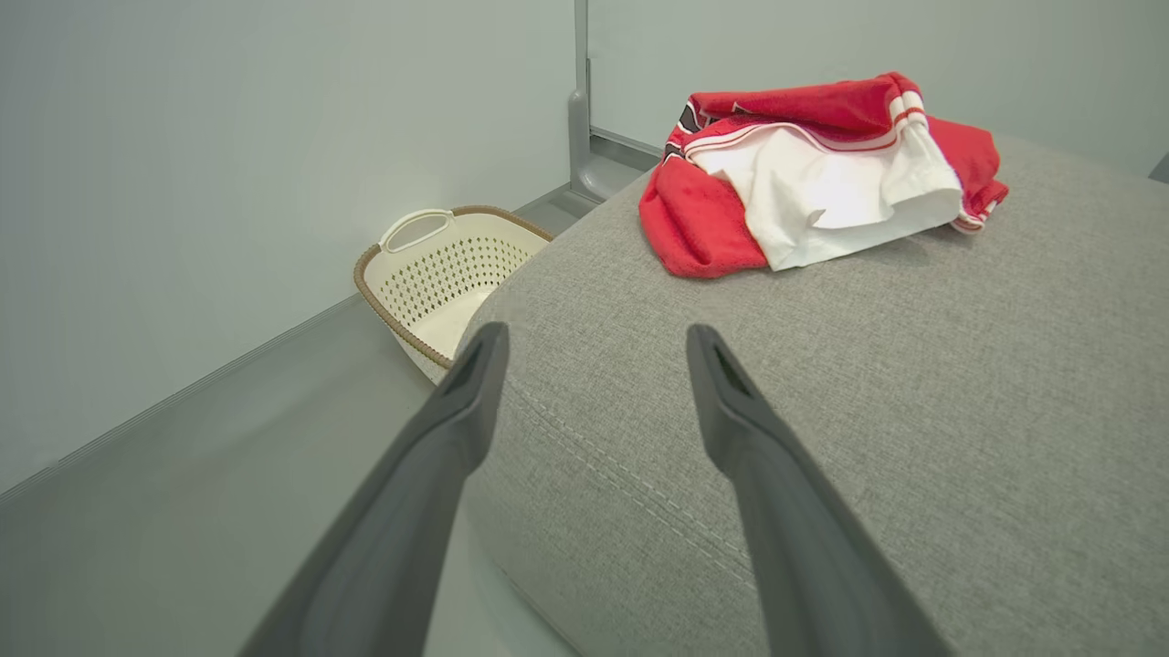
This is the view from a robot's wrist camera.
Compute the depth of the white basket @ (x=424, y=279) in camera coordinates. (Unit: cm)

67.8

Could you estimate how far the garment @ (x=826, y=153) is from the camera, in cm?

26.7

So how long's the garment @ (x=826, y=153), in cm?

20.2

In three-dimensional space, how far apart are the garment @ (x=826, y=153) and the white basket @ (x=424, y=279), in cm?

57.0

